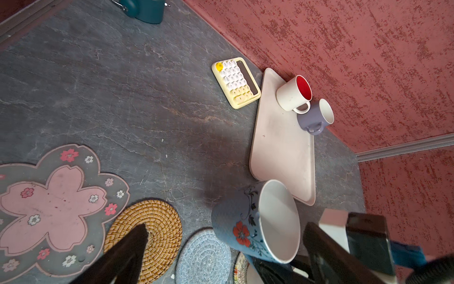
lateral delta fingertips to the blue cup near (254, 218)
Measure in cm.
3.2 to the right

left or right to line up w/ the woven tan coaster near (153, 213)?
left

How far ahead of your fingertips is the woven tan coaster, counting only the way the gripper faces, in cm? Leave out the unit.
12.2

Tell me how far into the scene the blue cup near (254, 218) sits, measured from the camera. Measure in cm. Leave out the unit.
16.7

